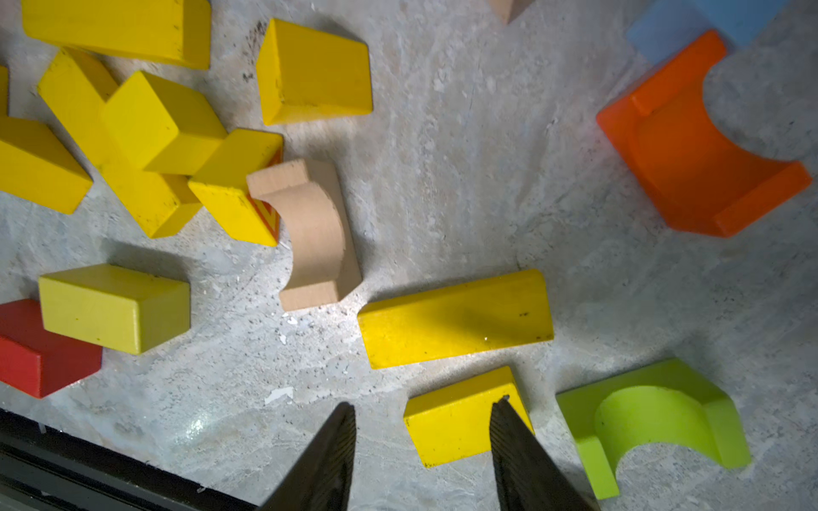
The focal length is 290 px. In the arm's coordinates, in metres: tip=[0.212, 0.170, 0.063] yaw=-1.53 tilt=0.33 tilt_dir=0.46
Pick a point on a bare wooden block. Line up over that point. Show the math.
Bare wooden block: at (299, 187)
Going straight down, the gripper lands at: (428, 347)
Error right in the image ~ -0.055 m
Error up in the image ~ 0.072 m
Image right, in the arm's axes = (cos(yaw), sin(yaw)) = (cos(-1.53), sin(-1.53)) = (0.041, -0.999)
Image up, in the arm's axes = (-sin(yaw), cos(yaw)) = (0.999, 0.041)
Move = error right * image right + error up * image up = -0.055 * (0.041, -0.999) + 0.072 * (0.999, 0.041) = (0.070, 0.058) m
Goal = tip + move = (0.212, 0.170) + (0.070, 0.058) = (0.282, 0.228) m
Length of the move = sqrt(0.070**2 + 0.058**2) = 0.091 m
Lined up before moving (within 0.02 m)? 0.091 >= 0.02, so no
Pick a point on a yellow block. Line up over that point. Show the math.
Yellow block: at (487, 314)
Going straight down, the gripper lands at: (428, 347)
Error right in the image ~ 0.027 m
Error up in the image ~ 0.018 m
Image right, in the arm's axes = (cos(yaw), sin(yaw)) = (cos(-1.53), sin(-1.53)) = (0.041, -0.999)
Image up, in the arm's axes = (-sin(yaw), cos(yaw)) = (0.999, 0.041)
Move = error right * image right + error up * image up = 0.027 * (0.041, -0.999) + 0.018 * (0.999, 0.041) = (0.019, -0.026) m
Goal = tip + move = (0.212, 0.170) + (0.019, -0.026) = (0.231, 0.144) m
Length of the move = sqrt(0.019**2 + (-0.026)**2) = 0.032 m
Lined up before moving (within 0.02 m)? 0.032 >= 0.02, so no
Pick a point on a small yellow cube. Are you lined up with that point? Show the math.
Small yellow cube: at (160, 119)
Going straight down, the gripper lands at: (428, 347)
Error right in the image ~ -0.116 m
Error up in the image ~ 0.099 m
Image right, in the arm's axes = (cos(yaw), sin(yaw)) = (cos(-1.53), sin(-1.53)) = (0.041, -0.999)
Image up, in the arm's axes = (-sin(yaw), cos(yaw)) = (0.999, 0.041)
Move = error right * image right + error up * image up = -0.116 * (0.041, -0.999) + 0.099 * (0.999, 0.041) = (0.094, 0.120) m
Goal = tip + move = (0.212, 0.170) + (0.094, 0.120) = (0.306, 0.290) m
Length of the move = sqrt(0.094**2 + 0.120**2) = 0.152 m
Lined up (within 0.02 m)? 0.152 >= 0.02, so no
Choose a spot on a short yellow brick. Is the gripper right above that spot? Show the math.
Short yellow brick: at (115, 307)
Going straight down, the gripper lands at: (428, 347)
Error right in the image ~ -0.155 m
Error up in the image ~ 0.017 m
Image right, in the arm's axes = (cos(yaw), sin(yaw)) = (cos(-1.53), sin(-1.53)) = (0.041, -0.999)
Image up, in the arm's axes = (-sin(yaw), cos(yaw)) = (0.999, 0.041)
Move = error right * image right + error up * image up = -0.155 * (0.041, -0.999) + 0.017 * (0.999, 0.041) = (0.011, 0.156) m
Goal = tip + move = (0.212, 0.170) + (0.011, 0.156) = (0.223, 0.326) m
Length of the move = sqrt(0.011**2 + 0.156**2) = 0.156 m
Lined up (within 0.02 m)? 0.156 >= 0.02, so no
